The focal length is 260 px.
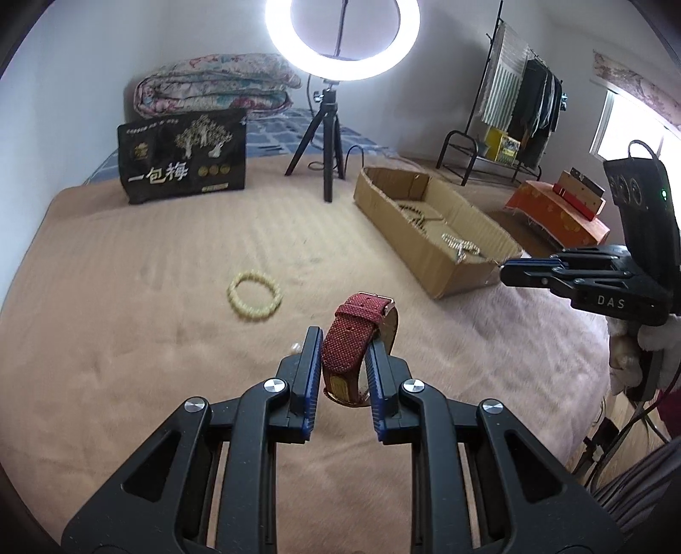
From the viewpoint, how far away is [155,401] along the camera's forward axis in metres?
0.153

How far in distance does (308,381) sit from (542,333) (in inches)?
14.59

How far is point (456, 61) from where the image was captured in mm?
1539

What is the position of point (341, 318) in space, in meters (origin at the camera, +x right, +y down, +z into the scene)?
(0.000, 0.022, 0.113)

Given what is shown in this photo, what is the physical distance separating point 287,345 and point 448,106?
2.427 m

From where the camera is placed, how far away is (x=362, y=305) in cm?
11.7

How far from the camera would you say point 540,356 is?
0.258 meters

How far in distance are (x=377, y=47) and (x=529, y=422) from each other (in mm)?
576

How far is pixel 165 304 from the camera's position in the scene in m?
0.224

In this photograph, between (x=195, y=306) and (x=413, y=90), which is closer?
(x=195, y=306)

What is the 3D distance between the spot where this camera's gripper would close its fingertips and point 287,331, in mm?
119

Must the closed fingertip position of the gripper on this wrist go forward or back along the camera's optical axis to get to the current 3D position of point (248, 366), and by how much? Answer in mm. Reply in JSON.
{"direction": "forward", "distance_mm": 71}

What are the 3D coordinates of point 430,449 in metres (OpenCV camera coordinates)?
(0.022, 0.044, 0.050)

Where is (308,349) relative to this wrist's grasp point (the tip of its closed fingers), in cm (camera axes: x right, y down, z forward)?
(-1.3, -0.3, -3.1)

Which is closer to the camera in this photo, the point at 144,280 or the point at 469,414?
the point at 469,414

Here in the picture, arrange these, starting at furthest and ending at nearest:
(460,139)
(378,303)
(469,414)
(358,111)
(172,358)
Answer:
1. (460,139)
2. (358,111)
3. (172,358)
4. (378,303)
5. (469,414)

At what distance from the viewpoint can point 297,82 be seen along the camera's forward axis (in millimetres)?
953

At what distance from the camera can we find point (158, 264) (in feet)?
0.859

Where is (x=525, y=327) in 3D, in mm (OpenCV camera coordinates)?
(256, 82, 293)

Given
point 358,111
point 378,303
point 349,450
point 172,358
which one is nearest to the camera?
point 378,303

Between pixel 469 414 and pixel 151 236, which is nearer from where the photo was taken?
pixel 469 414

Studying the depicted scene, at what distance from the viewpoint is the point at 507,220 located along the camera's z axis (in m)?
1.473

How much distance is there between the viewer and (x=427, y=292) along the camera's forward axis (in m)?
0.307

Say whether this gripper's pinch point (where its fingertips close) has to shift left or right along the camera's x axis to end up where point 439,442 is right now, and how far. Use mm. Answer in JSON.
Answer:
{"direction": "right", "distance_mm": 25}

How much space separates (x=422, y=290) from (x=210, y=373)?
252 mm

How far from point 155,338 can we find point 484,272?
0.371 m

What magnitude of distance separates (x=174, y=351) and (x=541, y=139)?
9.491 feet
